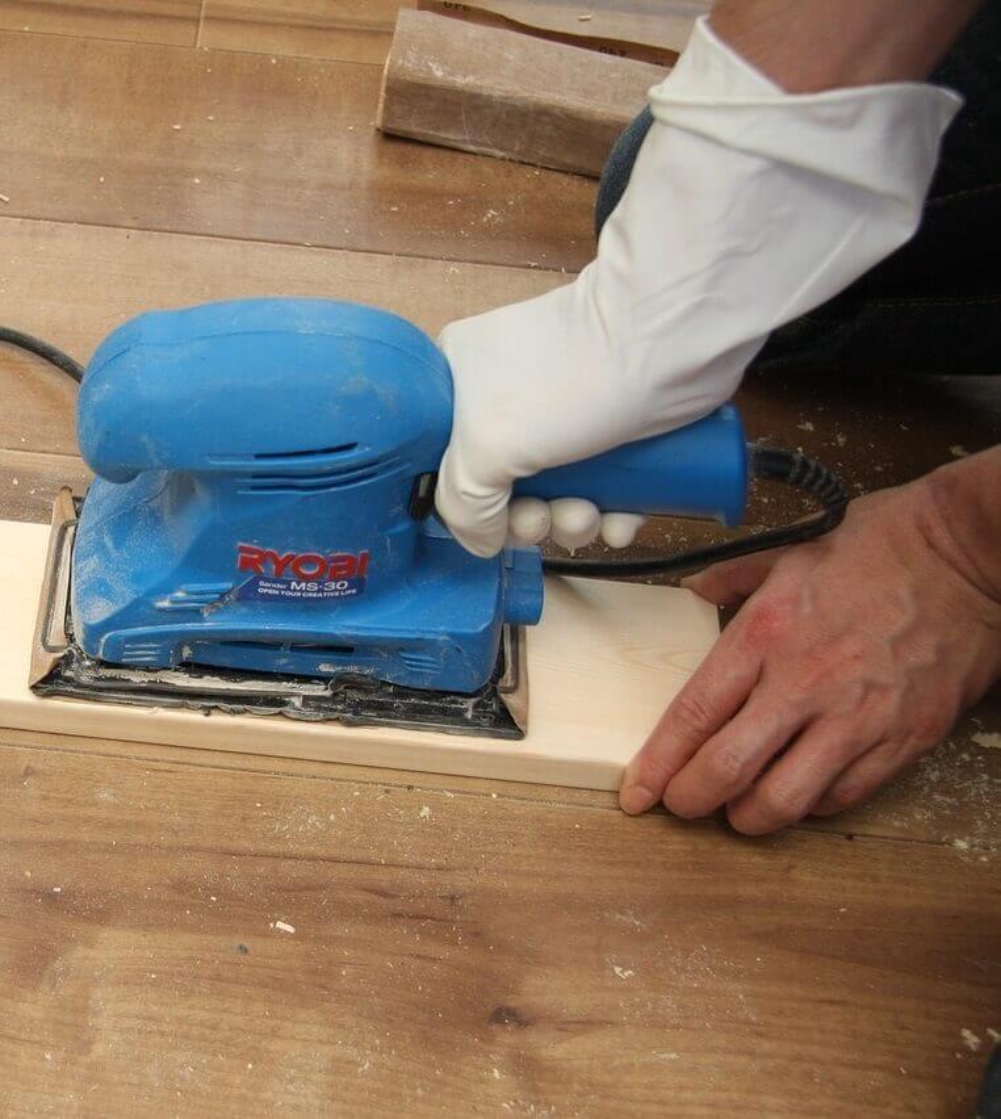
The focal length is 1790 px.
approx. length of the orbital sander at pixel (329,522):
298 millimetres
